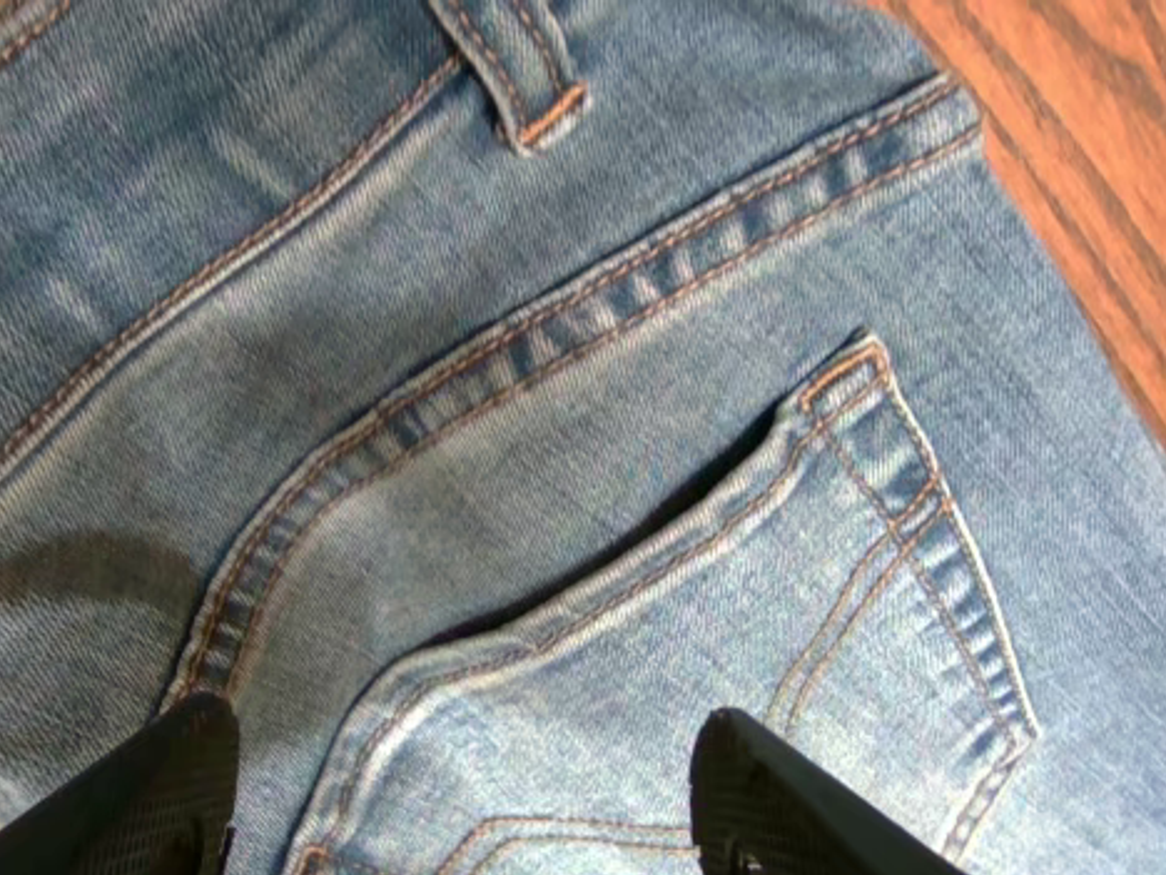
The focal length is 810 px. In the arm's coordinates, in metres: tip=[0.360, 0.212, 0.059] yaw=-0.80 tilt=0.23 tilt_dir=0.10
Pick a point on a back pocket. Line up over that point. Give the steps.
Back pocket: at (798, 609)
Where the gripper would land: (419, 543)
Gap right in the image ≈ 0.080 m
Gap up in the image ≈ -0.019 m
Image right, in the arm's axes = (cos(yaw), sin(yaw)) = (cos(-0.80), sin(-0.80)) = (0.697, -0.717)
Image up, in the arm's axes = (-sin(yaw), cos(yaw)) = (0.717, 0.697)
Move = gap right × image right + gap up × image up = 0.080 × (0.697, -0.717) + (-0.019) × (0.717, 0.697) = (0.042, -0.071) m
Target = tip + move = (0.360, 0.212) + (0.042, -0.071) = (0.402, 0.141) m
Length of the move = √(0.042² + (-0.071)²) = 0.082 m
Lined up before the move (within 0.02 m)? 0.082 ≥ 0.02, so no
